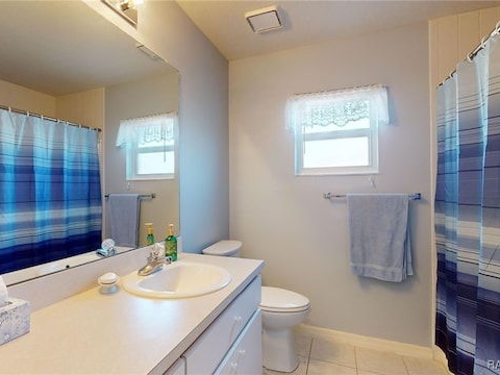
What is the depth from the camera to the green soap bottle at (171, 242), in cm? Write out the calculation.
Edge pixels: (171, 223), (171, 261)
True span across the line of sight ≈ 20.2 cm
Span in pixels = 261 - 223 = 38 px
Focal length ≈ 280 px
Distance from the camera = focal length * true span / span in pixels = 280 * 20.2 / 38 = 148.8 cm
